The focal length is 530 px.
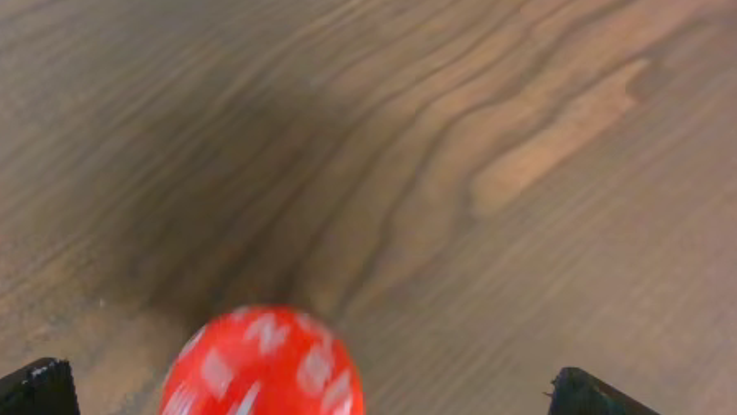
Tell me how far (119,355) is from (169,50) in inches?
5.52

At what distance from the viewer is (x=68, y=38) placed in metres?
0.24

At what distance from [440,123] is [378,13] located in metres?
0.07

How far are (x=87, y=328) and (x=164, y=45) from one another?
0.13m

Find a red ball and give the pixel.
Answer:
(261, 409)

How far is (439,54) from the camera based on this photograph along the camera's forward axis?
10.29 inches

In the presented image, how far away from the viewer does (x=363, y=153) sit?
0.784 ft

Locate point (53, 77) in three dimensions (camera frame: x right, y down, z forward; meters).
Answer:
(-0.145, -0.060, 0.230)

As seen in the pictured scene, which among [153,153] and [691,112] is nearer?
[153,153]

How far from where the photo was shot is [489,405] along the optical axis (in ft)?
0.69

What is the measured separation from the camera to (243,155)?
0.23m

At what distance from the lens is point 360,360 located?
20.9cm

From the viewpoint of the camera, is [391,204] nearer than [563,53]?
Yes

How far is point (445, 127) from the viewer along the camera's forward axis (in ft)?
0.82

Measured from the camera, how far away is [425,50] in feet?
0.86

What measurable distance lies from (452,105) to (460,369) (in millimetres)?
118

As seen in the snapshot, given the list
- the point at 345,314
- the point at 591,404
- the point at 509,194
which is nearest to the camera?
the point at 591,404

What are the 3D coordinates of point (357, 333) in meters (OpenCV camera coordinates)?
(-0.005, 0.050, 0.213)
